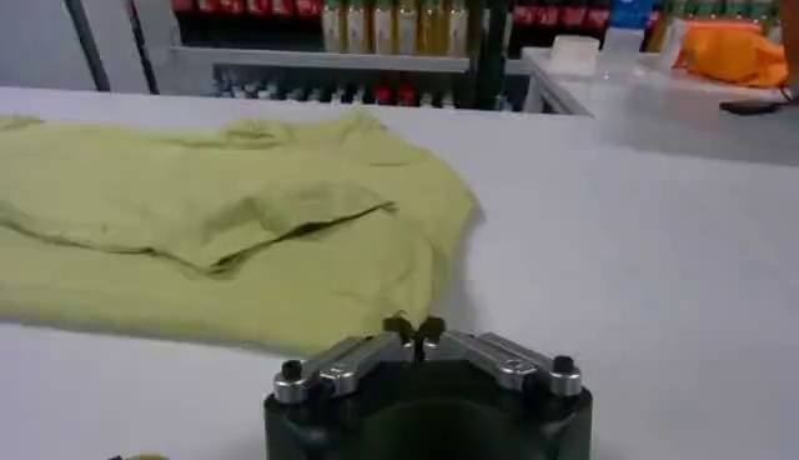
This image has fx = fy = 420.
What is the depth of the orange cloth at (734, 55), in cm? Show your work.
Actual size ≈ 9.5 cm
Opposite edges: (729, 81), (740, 28)
Size in the image = √((740 − 729)² + (81 − 28)²) = 54 px
Distance = focal length × actual size / size in the image = 420 × 9.5 / 54 = 73.9 cm
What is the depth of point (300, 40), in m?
1.211
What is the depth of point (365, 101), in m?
1.284
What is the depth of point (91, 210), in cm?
30.5
